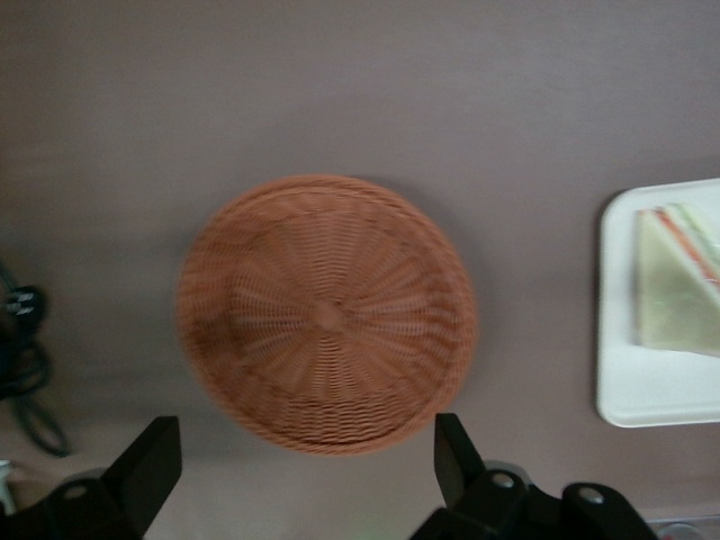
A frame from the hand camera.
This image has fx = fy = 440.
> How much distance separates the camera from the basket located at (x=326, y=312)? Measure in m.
approx. 0.465 m
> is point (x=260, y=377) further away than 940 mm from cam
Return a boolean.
false
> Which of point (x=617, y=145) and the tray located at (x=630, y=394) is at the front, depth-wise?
point (x=617, y=145)
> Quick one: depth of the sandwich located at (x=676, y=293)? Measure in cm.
approx. 44.1 cm
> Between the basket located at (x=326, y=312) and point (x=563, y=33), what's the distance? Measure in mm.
approx. 343 mm
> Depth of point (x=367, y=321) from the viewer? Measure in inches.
approx. 18.2 in
